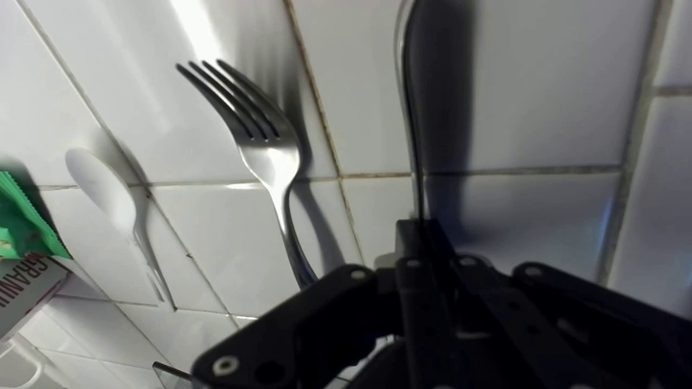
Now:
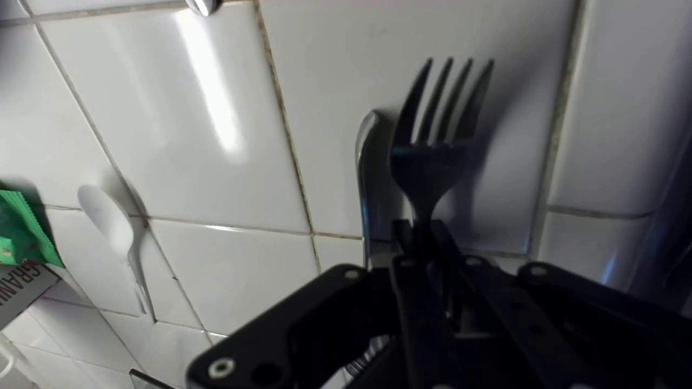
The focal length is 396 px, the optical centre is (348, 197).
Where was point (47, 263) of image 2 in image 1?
[53, 255]
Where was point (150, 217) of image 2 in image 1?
[152, 184]
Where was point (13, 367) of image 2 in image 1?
[42, 374]
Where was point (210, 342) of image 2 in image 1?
[235, 326]
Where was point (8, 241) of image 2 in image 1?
[5, 231]
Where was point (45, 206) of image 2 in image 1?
[39, 188]
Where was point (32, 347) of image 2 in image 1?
[60, 351]
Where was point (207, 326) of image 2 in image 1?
[231, 309]
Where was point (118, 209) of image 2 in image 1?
[115, 178]
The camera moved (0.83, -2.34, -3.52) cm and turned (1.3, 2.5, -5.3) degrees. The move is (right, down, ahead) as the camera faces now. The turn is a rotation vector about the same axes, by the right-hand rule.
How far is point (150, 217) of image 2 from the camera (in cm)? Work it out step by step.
Match in image 1: (152, 184)
Lens distortion: small
Without the rotation = (152, 184) rotated by (-1.3, -2.5, 5.3) degrees = (132, 174)
Disparity in y = 174 − 217 = -43 px
Pixels from centre = 174 − 197 = -23 px
Depth = (focal length × move down − pixels from centre × move ahead) / disparity = (396 × (-2.34) − (-23) × (-3.52)) / (-43) = (-926.64 − 80.96) / (-43) = -1007.6 / (-43) = 23.4 cm
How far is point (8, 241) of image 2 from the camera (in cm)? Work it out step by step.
Match in image 1: (5, 231)
Lens distortion: small
Without the rotation = (5, 231) rotated by (-1.3, -2.5, 5.3) degrees = (-29, 208)
Disparity in x = -29 − 8 = -37 px
Pixels from centre = -29 − 348 = -377 px
Depth = (focal length × move right − pixels from centre × move ahead) / disparity = (396 × 0.83 − (-377) × (-3.52)) / (-37) = (328.68 − 1327.04) / (-37) = -998.36 / (-37) = 27.0 cm
